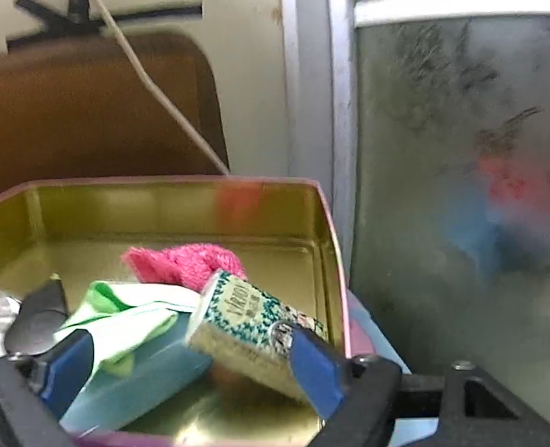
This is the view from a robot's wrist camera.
Q1. Distance of the small green-and-white patterned carton at (249, 327) from the lens (centimetres)? Tell me briefly.
A1. It's 22.8 cm away.

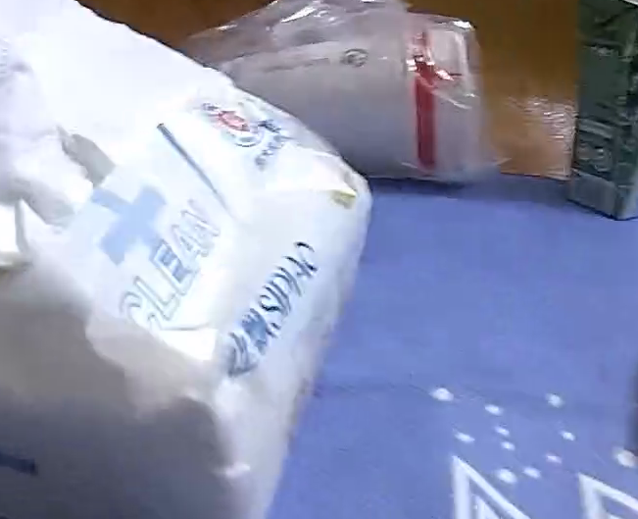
Q2. Distance of the soft tissue pack at (138, 307) from the lens (centimetres)? Tell me briefly.
A2. It's 13.4 cm away.

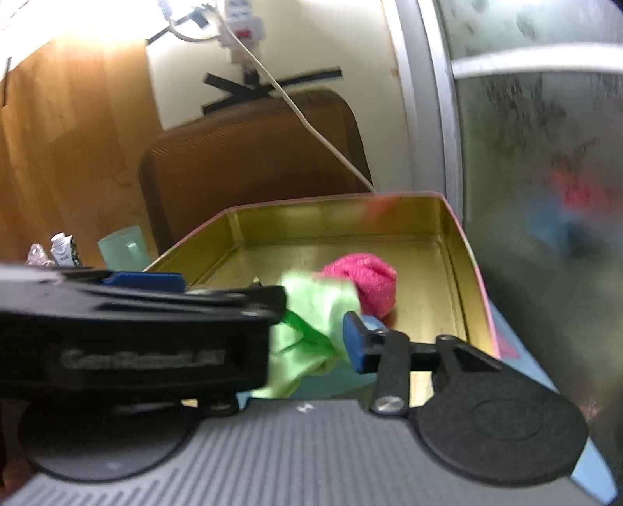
Q3. Distance of the rolled pink cloth at (366, 282) from the lens (centimetres)? Tell me briefly.
A3. It's 23.4 cm away.

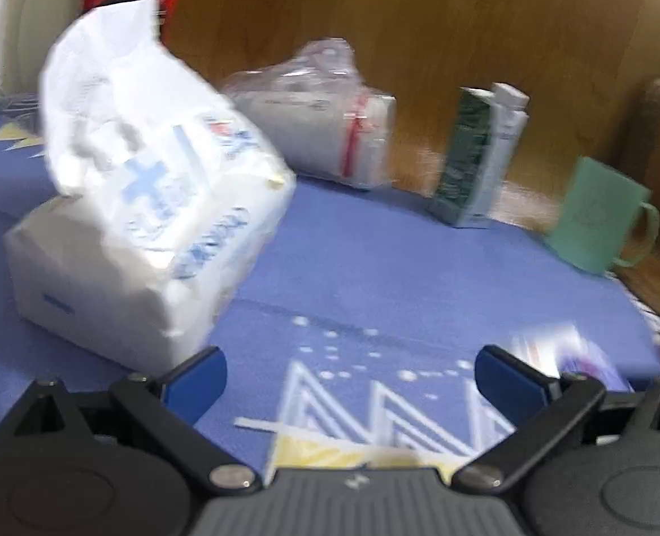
Q4. Distance of the spot at (252, 219) from the lens (centimetres)? Tell me briefly.
A4. It's 18.8 cm away.

